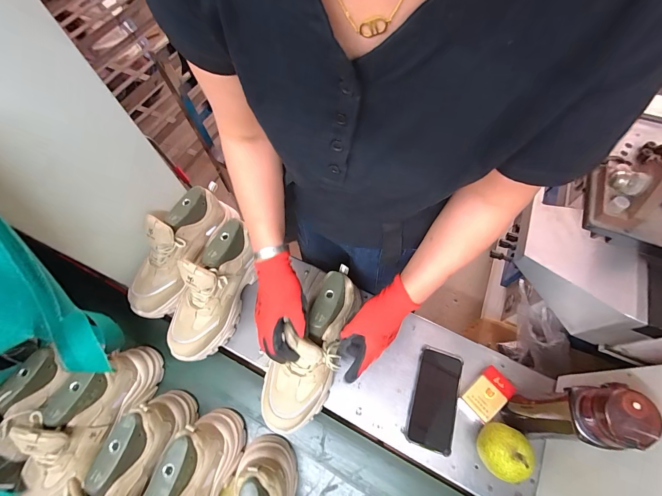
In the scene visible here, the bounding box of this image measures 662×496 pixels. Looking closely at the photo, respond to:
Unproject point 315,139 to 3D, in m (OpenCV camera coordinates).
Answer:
(-0.015, -0.100, 0.284)

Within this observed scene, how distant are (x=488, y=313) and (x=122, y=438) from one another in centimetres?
120.1

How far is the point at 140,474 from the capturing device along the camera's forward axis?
501 mm

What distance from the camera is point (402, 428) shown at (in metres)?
0.553

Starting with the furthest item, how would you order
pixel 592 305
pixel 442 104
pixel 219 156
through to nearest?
pixel 219 156 > pixel 592 305 > pixel 442 104

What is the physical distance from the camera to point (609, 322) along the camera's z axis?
45.3cm

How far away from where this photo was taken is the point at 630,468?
0.397m

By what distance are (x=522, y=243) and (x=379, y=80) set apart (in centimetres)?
48.6

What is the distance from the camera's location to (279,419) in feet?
1.663

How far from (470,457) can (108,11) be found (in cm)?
234.6

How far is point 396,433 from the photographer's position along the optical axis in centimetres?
55.3

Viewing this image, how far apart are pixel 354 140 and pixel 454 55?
0.313 ft

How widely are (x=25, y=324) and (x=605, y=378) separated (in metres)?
0.857

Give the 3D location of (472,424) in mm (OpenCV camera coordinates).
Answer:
(258, 322, 562)

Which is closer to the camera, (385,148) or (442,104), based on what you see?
(442,104)

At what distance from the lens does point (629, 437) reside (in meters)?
0.339

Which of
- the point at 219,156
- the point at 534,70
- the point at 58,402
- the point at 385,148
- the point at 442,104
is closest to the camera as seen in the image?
the point at 534,70

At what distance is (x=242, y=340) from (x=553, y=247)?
606 mm

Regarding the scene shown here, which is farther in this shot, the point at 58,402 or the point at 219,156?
the point at 219,156

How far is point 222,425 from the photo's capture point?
0.551 m

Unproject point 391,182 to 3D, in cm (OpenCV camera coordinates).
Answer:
(6.0, -6.5, 30.5)

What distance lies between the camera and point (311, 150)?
299 millimetres

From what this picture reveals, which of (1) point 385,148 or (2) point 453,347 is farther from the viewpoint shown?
(2) point 453,347
